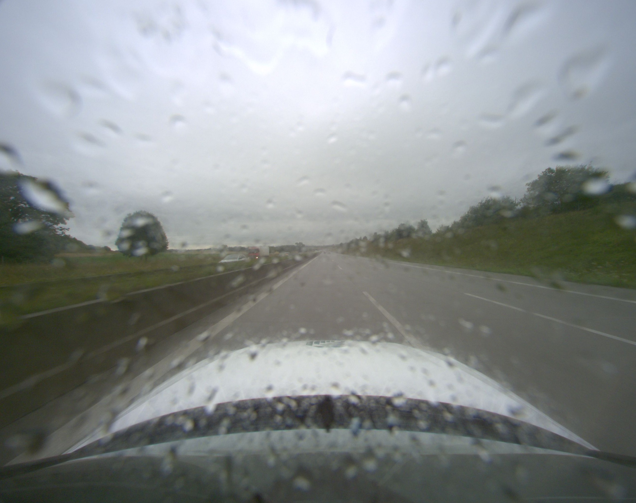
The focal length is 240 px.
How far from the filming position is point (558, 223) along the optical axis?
2239 centimetres

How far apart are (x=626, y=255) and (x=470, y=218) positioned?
32420 millimetres

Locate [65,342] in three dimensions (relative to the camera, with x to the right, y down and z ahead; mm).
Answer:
(-2968, 1051, 2743)

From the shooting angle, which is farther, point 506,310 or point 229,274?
point 229,274

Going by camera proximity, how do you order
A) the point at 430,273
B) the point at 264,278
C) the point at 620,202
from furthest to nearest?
1. the point at 620,202
2. the point at 430,273
3. the point at 264,278

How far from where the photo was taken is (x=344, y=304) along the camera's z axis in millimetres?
6848

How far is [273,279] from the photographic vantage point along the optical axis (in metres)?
13.1

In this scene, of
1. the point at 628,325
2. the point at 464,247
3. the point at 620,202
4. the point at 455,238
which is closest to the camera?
the point at 628,325

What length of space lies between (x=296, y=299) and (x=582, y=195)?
31.5 meters

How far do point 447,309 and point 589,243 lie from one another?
61.1 ft

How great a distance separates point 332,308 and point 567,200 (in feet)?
101

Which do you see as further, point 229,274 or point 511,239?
point 511,239

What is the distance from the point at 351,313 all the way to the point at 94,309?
4.69 metres

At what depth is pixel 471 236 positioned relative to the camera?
110 feet

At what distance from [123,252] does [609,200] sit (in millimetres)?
64431

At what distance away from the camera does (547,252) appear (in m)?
18.4

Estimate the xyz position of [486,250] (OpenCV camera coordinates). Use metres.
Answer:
(17.67, 0.00, 25.64)

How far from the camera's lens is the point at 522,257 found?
19.9 m

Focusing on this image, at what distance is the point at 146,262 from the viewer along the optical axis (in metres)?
35.4

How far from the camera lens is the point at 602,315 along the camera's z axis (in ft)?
17.6

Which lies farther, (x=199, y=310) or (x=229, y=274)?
(x=229, y=274)

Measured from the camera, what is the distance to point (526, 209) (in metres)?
30.9

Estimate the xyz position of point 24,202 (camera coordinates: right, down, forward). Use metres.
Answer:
(-41.76, -6.61, 33.37)
